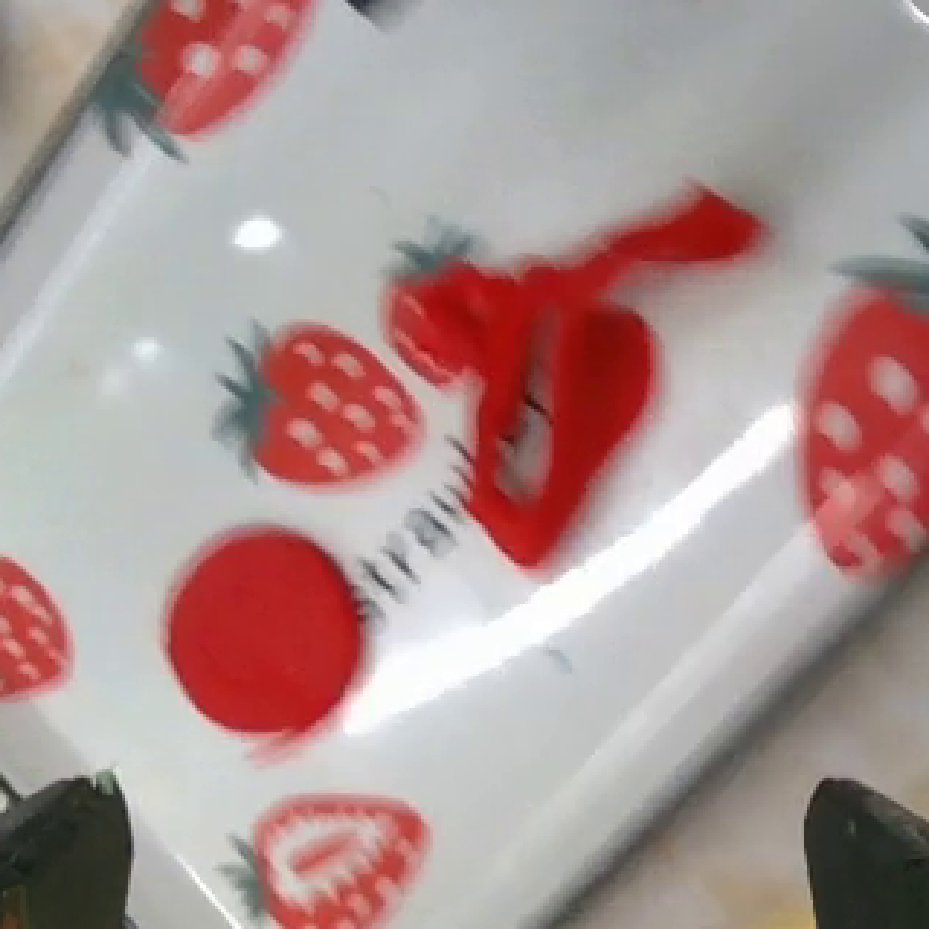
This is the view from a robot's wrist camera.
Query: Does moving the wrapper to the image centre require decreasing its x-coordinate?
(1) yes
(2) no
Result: (2)
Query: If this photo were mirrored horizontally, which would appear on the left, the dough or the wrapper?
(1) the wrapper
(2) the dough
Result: (2)
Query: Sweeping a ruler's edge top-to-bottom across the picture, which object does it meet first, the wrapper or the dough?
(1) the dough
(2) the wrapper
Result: (1)
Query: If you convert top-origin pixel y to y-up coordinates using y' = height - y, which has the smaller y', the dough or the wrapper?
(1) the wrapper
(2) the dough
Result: (1)
